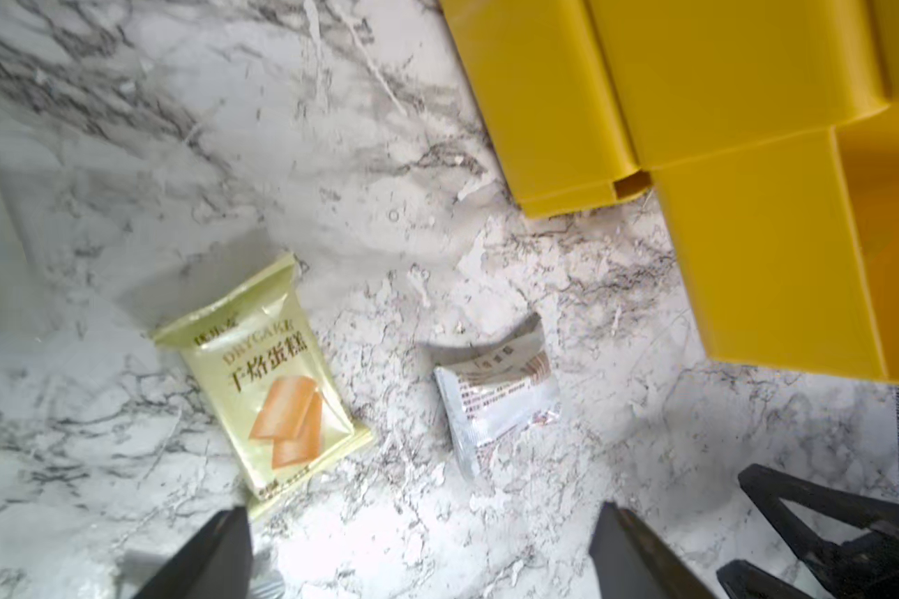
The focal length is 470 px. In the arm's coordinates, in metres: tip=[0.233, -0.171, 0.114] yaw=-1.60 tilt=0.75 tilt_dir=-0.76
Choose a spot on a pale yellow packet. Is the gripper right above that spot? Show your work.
Pale yellow packet: at (273, 399)
Going straight down, the gripper lands at: (286, 426)
Offset right in the image ≈ -0.004 m
Offset up in the image ≈ 0.010 m
Image right, in the arm's axes = (cos(yaw), sin(yaw)) = (cos(-1.60), sin(-1.60)) = (-0.029, -1.000)
Image up, in the arm's axes = (-sin(yaw), cos(yaw)) = (1.000, -0.029)
Move = offset right · image right + offset up · image up = -0.004 · (-0.029, -1.000) + 0.010 · (1.000, -0.029) = (0.010, 0.004) m
New position = tip + move = (0.233, -0.171) + (0.010, 0.004) = (0.243, -0.167) m
Distance to move = √(0.010² + 0.004²) = 0.011 m
Lined up (within 0.02 m)? 0.011 < 0.02, so yes
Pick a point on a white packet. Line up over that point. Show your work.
White packet: at (496, 399)
Going straight down, the gripper lands at: (286, 426)
Offset right in the image ≈ 0.092 m
Offset up in the image ≈ 0.002 m
Image right, in the arm's axes = (cos(yaw), sin(yaw)) = (cos(-1.60), sin(-1.60)) = (-0.029, -1.000)
Image up, in the arm's axes = (-sin(yaw), cos(yaw)) = (1.000, -0.029)
Move = offset right · image right + offset up · image up = 0.092 · (-0.029, -1.000) + 0.002 · (1.000, -0.029) = (-0.001, -0.092) m
New position = tip + move = (0.233, -0.171) + (-0.001, -0.092) = (0.232, -0.263) m
Distance to move = √((-0.001)² + (-0.092)²) = 0.092 m
Lined up to begin with (within 0.02 m)? 0.092 ≥ 0.02, so no
